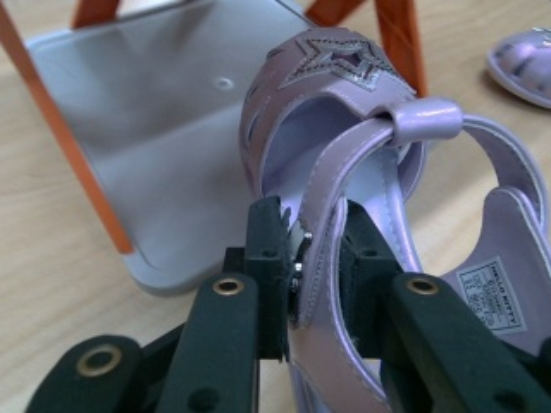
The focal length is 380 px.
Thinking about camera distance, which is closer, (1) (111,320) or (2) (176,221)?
(1) (111,320)

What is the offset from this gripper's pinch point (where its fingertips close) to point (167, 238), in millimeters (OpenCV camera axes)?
(-66, 10, 90)

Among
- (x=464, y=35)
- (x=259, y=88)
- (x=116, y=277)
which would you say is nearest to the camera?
(x=259, y=88)

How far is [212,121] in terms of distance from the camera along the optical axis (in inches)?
10.25

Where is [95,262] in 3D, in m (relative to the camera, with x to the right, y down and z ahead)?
(-0.099, 0.031, 0.202)

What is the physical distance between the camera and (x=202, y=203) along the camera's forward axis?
219 millimetres

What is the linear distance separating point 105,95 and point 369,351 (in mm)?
260

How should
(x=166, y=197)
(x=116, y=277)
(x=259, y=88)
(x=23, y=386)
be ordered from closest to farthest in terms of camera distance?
(x=259, y=88), (x=23, y=386), (x=116, y=277), (x=166, y=197)

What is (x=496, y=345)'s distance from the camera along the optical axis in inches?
2.14

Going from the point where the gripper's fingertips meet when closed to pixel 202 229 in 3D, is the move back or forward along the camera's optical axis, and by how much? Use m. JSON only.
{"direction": "forward", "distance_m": 0.095}

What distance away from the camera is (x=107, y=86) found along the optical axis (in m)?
0.273

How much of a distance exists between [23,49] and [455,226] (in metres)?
0.239

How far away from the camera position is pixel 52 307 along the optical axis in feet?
0.611

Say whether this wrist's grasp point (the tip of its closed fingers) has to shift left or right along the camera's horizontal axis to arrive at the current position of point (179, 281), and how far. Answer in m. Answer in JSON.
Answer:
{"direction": "left", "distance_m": 0.055}

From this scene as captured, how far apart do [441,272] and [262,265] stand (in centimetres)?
16.9

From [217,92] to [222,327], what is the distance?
0.803 ft

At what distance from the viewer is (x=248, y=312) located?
0.063 meters

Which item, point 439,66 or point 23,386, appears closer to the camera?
point 23,386

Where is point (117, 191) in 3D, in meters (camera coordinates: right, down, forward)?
(-0.094, -0.009, 0.219)

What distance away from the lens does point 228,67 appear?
0.296 meters

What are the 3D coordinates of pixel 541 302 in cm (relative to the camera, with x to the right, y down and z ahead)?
(6.6, 2.4, 9.4)

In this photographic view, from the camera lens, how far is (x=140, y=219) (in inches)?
8.25

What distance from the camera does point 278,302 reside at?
78mm

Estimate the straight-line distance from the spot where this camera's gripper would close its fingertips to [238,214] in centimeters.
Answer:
10.7

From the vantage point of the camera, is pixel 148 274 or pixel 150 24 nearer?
pixel 148 274

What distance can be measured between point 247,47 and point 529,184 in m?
0.267

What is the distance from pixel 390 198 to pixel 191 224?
120 millimetres
